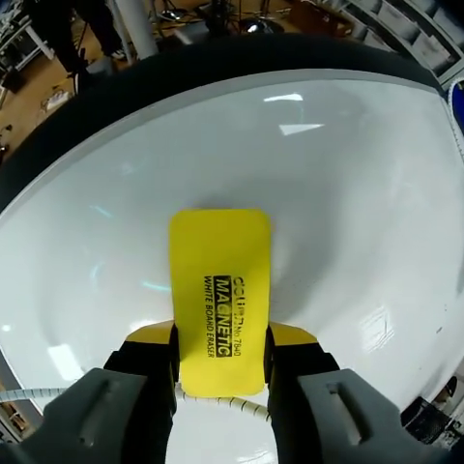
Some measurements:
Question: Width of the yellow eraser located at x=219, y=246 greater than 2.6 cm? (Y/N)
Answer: Y

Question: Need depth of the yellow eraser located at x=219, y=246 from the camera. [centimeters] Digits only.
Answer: 9.0

